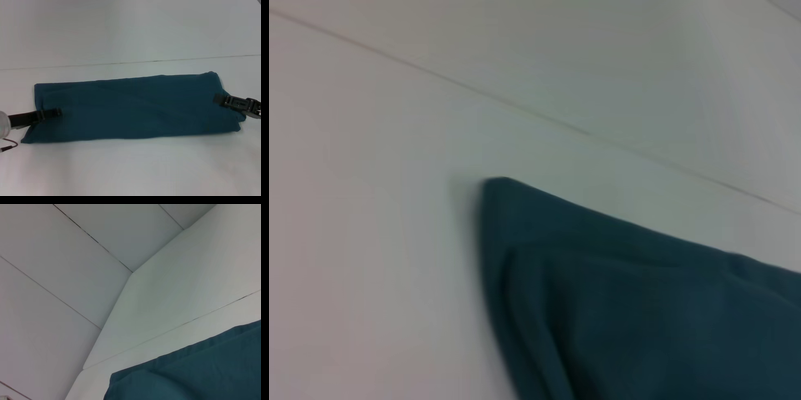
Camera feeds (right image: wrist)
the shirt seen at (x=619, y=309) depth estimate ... 0.246 meters
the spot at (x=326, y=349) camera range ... 0.171 meters
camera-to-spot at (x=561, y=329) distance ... 0.221 meters
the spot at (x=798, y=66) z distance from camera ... 0.730 meters
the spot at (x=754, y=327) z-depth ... 0.297 meters
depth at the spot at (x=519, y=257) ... 0.233 meters
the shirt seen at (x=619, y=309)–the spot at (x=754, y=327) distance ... 0.101 meters
